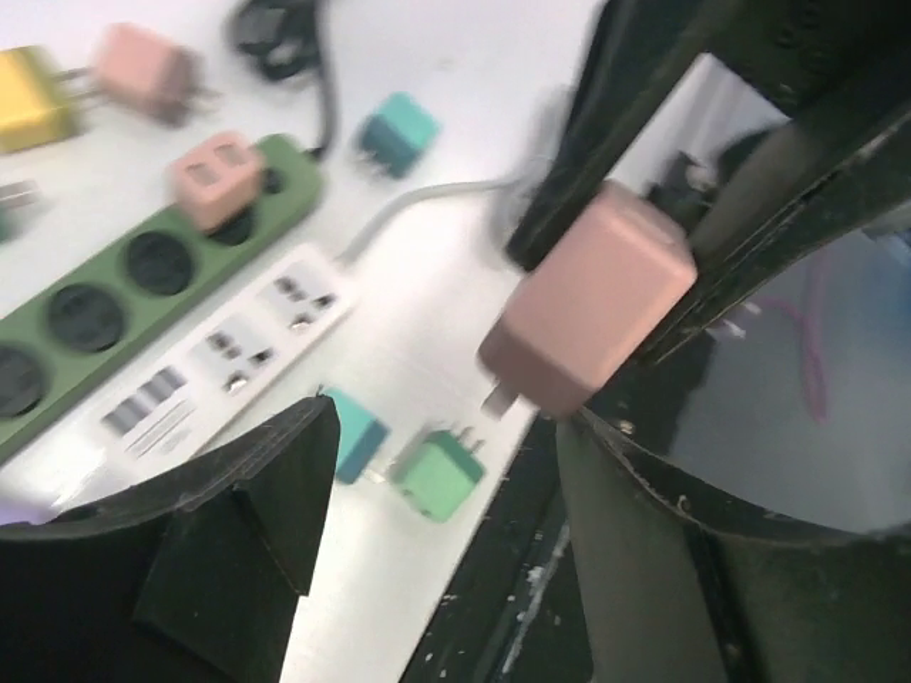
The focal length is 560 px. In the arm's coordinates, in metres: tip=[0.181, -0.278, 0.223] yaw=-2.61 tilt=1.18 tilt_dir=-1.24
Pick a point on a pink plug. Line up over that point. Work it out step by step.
Pink plug: at (591, 299)
Where the gripper would land: (444, 407)
Offset right in the image ≈ 0.011 m
Offset up in the image ≈ 0.017 m
Image right, in the arm's axes = (cos(yaw), sin(yaw)) = (cos(-2.61), sin(-2.61)) = (-0.862, -0.507)
Image up, in the arm's axes = (-sin(yaw), cos(yaw)) = (0.507, -0.862)
Move = offset right × image right + offset up × image up = 0.011 × (-0.862, -0.507) + 0.017 × (0.507, -0.862) = (-0.001, -0.020) m
Target = tip + move = (0.181, -0.278) + (-0.001, -0.020) = (0.180, -0.298) m
Length of the move = √((-0.001)² + (-0.020)²) = 0.02002 m
Lined up already (within 0.02 m)? 0.02002 ≥ 0.02, so no
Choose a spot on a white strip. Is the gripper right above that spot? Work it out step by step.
White strip: at (228, 356)
Where the gripper would land: (444, 407)
Offset right in the image ≈ -0.048 m
Offset up in the image ≈ 0.045 m
Image right, in the arm's axes = (cos(yaw), sin(yaw)) = (cos(-2.61), sin(-2.61)) = (-0.862, -0.507)
Image up, in the arm's axes = (-sin(yaw), cos(yaw)) = (0.507, -0.862)
Move = offset right × image right + offset up × image up = -0.048 × (-0.862, -0.507) + 0.045 × (0.507, -0.862) = (0.064, -0.014) m
Target = tip + move = (0.181, -0.278) + (0.064, -0.014) = (0.245, -0.292) m
Length of the move = √(0.064² + (-0.014)²) = 0.066 m
Lined up (within 0.02 m)? 0.066 ≥ 0.02, so no
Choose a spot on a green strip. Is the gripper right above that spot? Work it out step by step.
Green strip: at (86, 306)
Where the gripper would land: (444, 407)
Offset right in the image ≈ -0.116 m
Offset up in the image ≈ 0.063 m
Image right, in the arm's axes = (cos(yaw), sin(yaw)) = (cos(-2.61), sin(-2.61)) = (-0.862, -0.507)
Image up, in the arm's axes = (-sin(yaw), cos(yaw)) = (0.507, -0.862)
Move = offset right × image right + offset up × image up = -0.116 × (-0.862, -0.507) + 0.063 × (0.507, -0.862) = (0.132, 0.005) m
Target = tip + move = (0.181, -0.278) + (0.132, 0.005) = (0.313, -0.273) m
Length of the move = √(0.132² + 0.005²) = 0.132 m
Lined up (within 0.02 m)? 0.132 ≥ 0.02, so no
